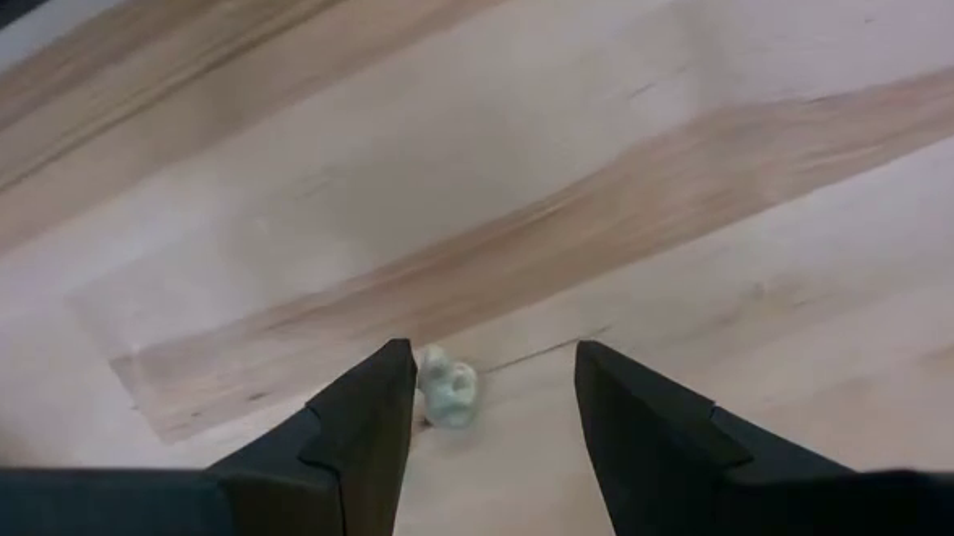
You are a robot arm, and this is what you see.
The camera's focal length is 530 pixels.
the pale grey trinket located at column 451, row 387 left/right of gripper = left
